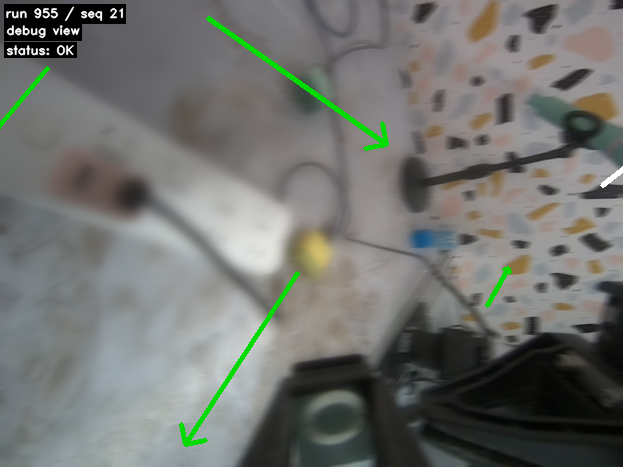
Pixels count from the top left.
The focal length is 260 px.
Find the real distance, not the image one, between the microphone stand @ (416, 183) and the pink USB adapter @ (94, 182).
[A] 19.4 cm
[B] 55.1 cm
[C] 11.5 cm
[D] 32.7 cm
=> B
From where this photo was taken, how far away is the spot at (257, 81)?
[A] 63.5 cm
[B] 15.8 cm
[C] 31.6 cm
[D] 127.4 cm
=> C
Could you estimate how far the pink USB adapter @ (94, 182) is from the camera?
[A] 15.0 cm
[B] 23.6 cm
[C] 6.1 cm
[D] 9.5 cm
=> A
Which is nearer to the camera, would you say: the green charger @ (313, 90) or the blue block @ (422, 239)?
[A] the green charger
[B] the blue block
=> A
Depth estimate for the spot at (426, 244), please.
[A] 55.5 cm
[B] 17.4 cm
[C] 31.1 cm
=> A
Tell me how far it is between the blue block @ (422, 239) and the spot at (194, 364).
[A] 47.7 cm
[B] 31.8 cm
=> A
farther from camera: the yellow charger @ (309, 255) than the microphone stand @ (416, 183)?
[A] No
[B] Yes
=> A
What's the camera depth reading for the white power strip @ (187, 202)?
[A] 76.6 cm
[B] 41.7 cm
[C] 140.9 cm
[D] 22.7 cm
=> D
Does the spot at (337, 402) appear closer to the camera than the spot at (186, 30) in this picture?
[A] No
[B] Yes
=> B
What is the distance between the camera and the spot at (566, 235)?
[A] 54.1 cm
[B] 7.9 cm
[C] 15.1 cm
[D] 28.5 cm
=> A
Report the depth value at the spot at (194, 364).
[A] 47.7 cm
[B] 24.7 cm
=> B
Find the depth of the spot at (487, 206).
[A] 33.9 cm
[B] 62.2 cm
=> B
